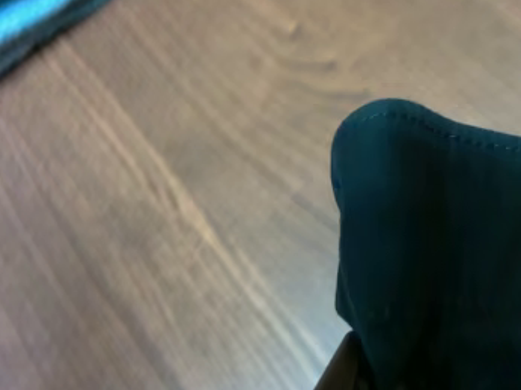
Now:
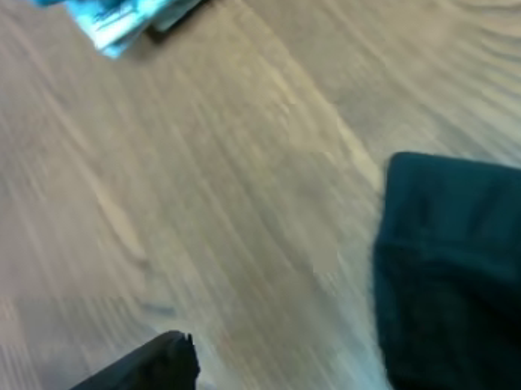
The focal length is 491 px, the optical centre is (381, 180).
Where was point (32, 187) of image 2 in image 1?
out of view
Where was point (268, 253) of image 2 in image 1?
[93, 306]
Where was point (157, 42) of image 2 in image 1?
out of view
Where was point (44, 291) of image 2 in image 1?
out of view
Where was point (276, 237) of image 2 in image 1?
[101, 288]
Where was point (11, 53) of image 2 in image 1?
out of view
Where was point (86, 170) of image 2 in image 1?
out of view
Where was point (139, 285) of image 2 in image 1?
out of view
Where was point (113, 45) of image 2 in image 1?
out of view
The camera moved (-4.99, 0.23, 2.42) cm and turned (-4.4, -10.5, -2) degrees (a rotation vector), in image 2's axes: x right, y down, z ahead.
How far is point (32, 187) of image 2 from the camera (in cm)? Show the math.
In image 1: out of view, so can't triangulate
Estimated depth ≈ 37.3 cm
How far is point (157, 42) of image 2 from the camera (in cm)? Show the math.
In image 1: out of view, so can't triangulate
Estimated depth ≈ 35.8 cm
